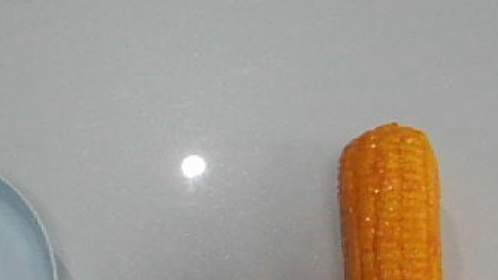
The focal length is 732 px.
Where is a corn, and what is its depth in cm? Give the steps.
Position in the image: (392, 262)
Endpoints: (345, 268), (442, 264)
Apparent size = √((442 − 345)² + (268 − 264)²) = 97 px
Real size ≈ 3.9 cm
Depth = focal length × real size / apparent size = 732 × 3.9 / 97 = 29.4 cm
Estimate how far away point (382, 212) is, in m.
0.31
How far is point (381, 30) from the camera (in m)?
0.40
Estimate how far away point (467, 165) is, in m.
0.36
